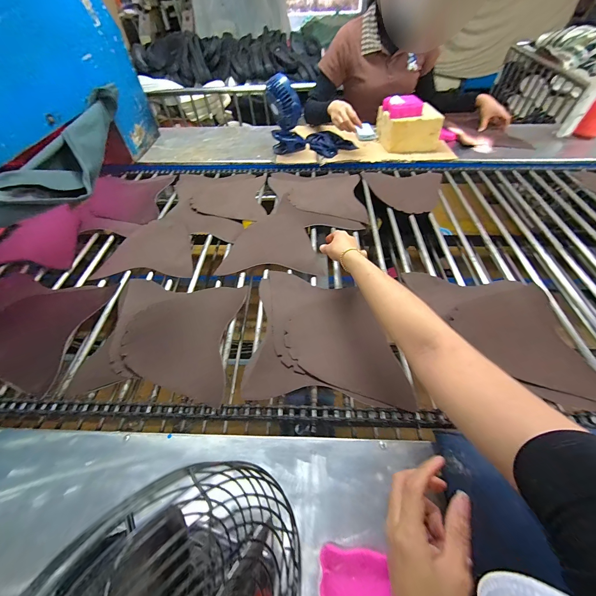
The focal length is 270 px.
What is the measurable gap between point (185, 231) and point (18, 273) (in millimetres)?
405

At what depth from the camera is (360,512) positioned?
1.190 feet

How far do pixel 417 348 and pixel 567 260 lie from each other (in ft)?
2.08

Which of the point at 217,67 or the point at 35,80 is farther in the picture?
the point at 217,67

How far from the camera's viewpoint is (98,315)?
23.18 inches

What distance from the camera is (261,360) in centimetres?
51.2

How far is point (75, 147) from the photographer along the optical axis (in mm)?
670

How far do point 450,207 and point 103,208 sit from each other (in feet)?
3.43

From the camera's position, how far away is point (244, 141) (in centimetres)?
108.0

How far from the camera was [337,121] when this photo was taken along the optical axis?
0.89m

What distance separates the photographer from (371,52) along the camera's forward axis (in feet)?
3.11

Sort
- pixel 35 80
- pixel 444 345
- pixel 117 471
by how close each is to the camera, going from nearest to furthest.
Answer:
pixel 444 345, pixel 117 471, pixel 35 80

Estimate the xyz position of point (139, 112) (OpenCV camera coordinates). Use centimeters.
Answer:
(-57.7, -67.7, 98.3)

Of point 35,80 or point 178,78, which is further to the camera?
point 178,78

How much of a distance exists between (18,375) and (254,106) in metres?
1.43

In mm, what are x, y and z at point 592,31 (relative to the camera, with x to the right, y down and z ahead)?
(1570, -1421, 1436)

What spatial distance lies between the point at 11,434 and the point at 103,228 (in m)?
0.55

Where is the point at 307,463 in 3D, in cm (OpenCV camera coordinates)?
(1.4, 24.5, 39.8)

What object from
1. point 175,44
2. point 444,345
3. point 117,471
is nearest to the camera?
point 444,345

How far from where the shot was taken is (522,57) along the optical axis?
63.12 inches

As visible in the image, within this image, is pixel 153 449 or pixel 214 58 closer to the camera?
pixel 153 449

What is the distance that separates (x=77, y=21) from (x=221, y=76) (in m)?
0.75

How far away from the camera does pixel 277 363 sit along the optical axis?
1.662 ft
